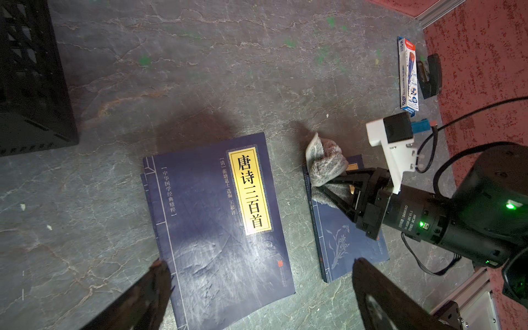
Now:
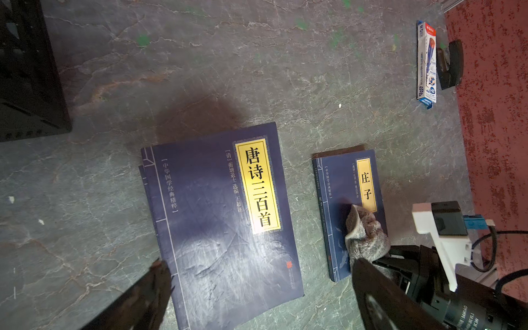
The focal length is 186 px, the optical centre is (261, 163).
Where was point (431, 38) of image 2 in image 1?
[410, 52]
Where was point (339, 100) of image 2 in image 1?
[327, 111]
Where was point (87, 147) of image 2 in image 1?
[92, 158]
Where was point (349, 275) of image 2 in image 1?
[342, 276]
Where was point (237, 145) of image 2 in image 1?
[230, 153]
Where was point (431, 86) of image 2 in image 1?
[413, 96]
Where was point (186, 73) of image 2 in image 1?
[183, 89]
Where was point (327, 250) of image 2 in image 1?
[319, 252]
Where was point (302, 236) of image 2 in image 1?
[294, 238]
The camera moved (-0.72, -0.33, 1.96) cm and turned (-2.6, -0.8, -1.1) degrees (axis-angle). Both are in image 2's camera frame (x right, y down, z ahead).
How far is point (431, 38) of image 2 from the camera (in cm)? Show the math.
In image 1: (410, 52)
Lens distortion: small, but non-square pixels can throw off triangulation
Depth ≈ 45.3 cm
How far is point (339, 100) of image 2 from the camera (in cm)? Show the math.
In image 1: (327, 111)
Lens distortion: small
Corrected for the turn = (327, 111) rotated by (2.6, 0.8, 1.1) degrees = (332, 103)
Parallax in x = 332 - 339 = -7 px, too small to triangulate
Depth ≈ 34.0 cm
